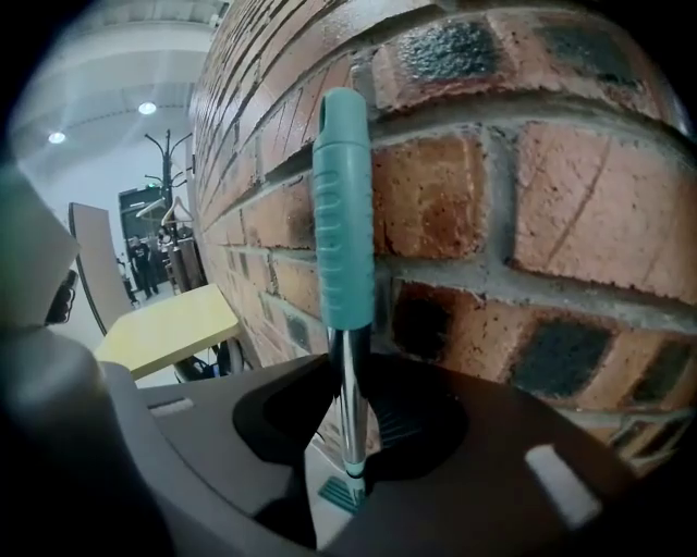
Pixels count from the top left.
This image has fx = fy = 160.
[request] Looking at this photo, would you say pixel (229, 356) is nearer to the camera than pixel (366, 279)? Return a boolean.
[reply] False
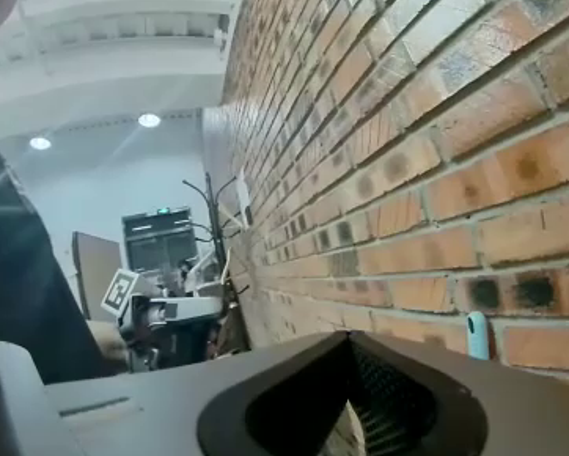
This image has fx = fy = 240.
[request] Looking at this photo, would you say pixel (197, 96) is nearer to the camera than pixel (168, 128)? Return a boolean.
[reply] True
